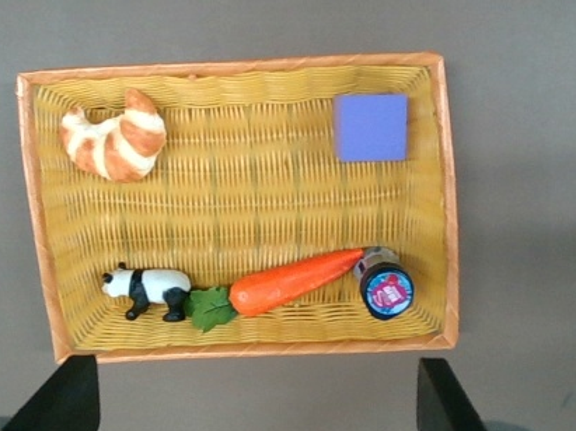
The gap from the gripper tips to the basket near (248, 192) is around 407 mm.
